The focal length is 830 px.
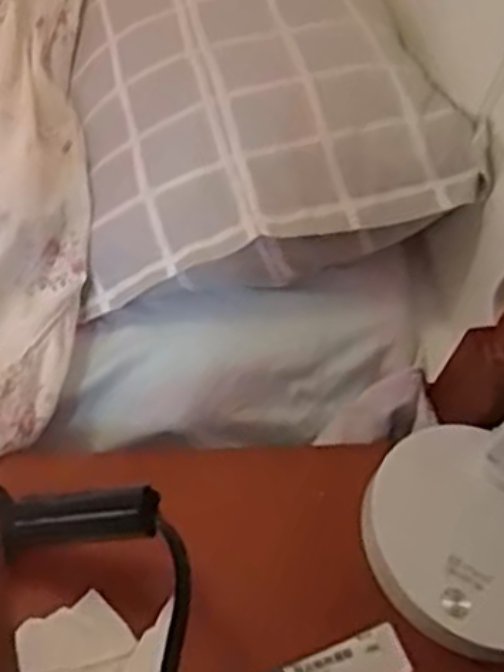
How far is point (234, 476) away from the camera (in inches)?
24.30

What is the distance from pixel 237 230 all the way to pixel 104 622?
0.287 m

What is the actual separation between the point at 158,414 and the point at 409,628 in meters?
0.234

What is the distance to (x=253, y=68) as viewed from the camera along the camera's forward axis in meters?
0.704

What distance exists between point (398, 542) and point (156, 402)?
211mm

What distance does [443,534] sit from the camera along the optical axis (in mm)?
597

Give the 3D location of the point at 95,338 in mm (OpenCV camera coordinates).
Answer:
(-132, 2, 699)

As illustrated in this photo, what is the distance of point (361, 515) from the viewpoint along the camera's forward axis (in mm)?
609

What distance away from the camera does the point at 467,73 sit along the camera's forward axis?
0.820 metres

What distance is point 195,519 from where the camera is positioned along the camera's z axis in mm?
596

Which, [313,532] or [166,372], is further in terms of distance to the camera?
[166,372]

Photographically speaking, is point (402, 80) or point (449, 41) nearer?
point (402, 80)

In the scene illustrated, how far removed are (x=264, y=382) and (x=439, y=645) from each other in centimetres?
21.9

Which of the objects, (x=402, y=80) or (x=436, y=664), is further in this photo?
(x=402, y=80)

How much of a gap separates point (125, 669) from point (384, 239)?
1.190ft

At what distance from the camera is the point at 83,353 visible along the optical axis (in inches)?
27.22

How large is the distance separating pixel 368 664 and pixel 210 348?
254 millimetres

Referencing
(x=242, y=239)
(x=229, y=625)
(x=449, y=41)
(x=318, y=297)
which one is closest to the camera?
(x=229, y=625)

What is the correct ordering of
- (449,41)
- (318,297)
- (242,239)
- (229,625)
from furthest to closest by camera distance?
(449,41), (318,297), (242,239), (229,625)

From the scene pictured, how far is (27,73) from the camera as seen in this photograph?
74.1cm

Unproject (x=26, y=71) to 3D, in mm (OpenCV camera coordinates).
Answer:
(-214, -251, 743)

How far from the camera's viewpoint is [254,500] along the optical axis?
612mm

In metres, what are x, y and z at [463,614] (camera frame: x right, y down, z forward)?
(0.125, 0.164, 0.571)
